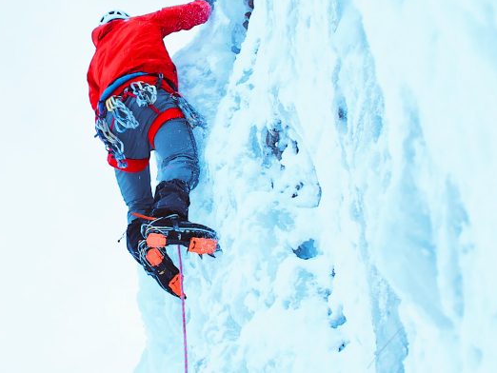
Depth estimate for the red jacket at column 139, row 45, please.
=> Roughly 4405 mm
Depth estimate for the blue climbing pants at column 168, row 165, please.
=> Roughly 3994 mm
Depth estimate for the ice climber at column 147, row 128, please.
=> Roughly 4156 mm
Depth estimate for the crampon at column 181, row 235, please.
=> Roughly 3625 mm
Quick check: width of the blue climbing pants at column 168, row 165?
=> Roughly 401 mm
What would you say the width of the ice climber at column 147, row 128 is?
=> Roughly 470 mm
